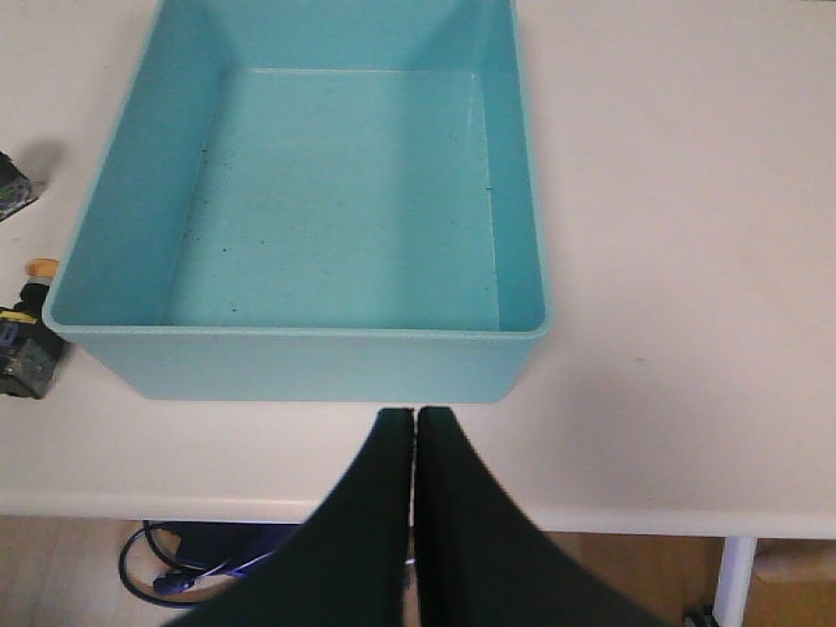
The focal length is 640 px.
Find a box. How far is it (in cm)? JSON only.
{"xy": [308, 227], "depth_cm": 44.6}
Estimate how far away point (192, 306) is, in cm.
41.2
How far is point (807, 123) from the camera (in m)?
0.517
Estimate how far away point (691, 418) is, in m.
0.386
